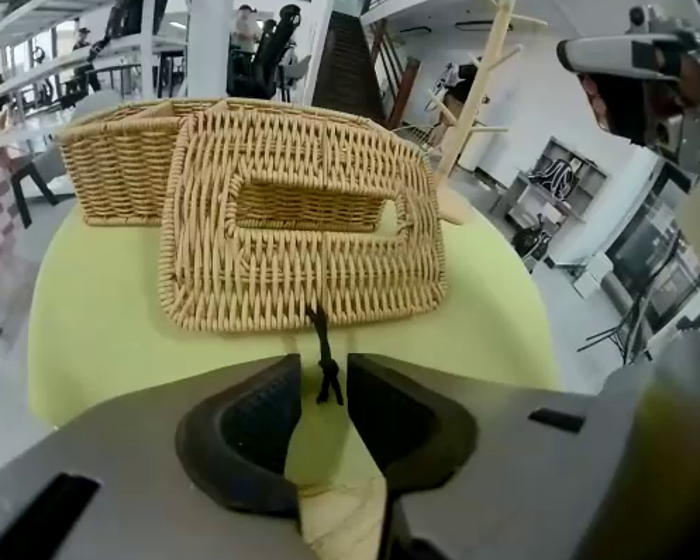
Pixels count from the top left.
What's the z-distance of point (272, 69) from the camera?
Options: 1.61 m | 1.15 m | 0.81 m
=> 1.15 m
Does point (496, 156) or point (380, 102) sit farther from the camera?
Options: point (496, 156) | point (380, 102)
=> point (380, 102)
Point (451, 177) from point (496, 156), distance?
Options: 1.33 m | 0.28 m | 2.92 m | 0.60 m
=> 1.33 m
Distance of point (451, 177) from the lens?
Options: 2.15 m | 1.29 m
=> 2.15 m
